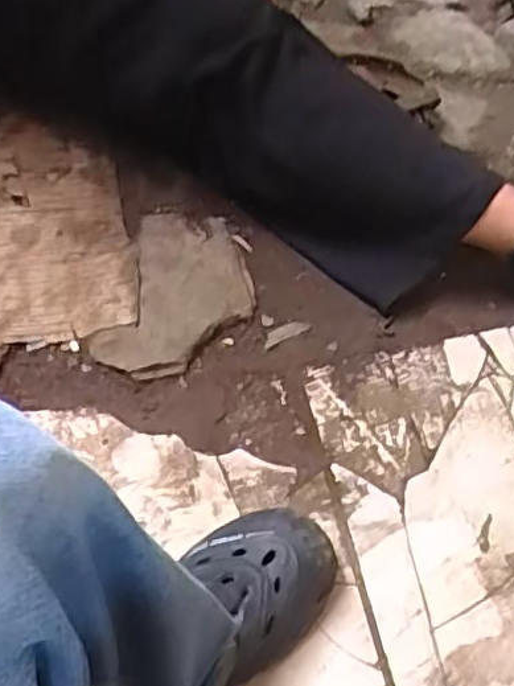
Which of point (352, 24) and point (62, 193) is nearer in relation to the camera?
point (62, 193)

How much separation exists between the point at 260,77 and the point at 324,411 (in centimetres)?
33.6

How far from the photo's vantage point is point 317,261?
0.890 metres

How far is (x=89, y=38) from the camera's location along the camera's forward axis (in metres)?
0.817

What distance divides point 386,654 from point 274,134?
54.1cm

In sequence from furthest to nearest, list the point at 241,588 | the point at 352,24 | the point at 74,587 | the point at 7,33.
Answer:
1. the point at 352,24
2. the point at 7,33
3. the point at 241,588
4. the point at 74,587

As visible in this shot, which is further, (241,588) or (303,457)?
(303,457)

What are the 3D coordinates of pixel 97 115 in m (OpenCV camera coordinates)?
(-0.181, -0.255, 0.920)

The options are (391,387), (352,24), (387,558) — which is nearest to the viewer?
(387,558)

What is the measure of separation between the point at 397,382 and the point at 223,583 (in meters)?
0.298

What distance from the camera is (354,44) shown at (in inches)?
42.50

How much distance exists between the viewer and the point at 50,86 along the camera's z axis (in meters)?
0.922

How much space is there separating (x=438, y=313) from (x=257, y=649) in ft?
1.360

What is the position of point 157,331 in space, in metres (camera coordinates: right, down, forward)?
(-0.102, -0.011, 0.807)

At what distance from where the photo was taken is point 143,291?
83.3 centimetres

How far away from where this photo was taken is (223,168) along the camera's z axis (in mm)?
928

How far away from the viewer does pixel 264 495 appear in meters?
0.718

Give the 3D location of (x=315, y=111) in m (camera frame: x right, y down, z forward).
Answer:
(0.059, -0.230, 0.806)

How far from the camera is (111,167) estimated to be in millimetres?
931

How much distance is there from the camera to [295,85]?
2.623 feet

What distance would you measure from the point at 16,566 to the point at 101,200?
28.98 inches

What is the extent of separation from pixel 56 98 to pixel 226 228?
0.815ft

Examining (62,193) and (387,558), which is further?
(62,193)
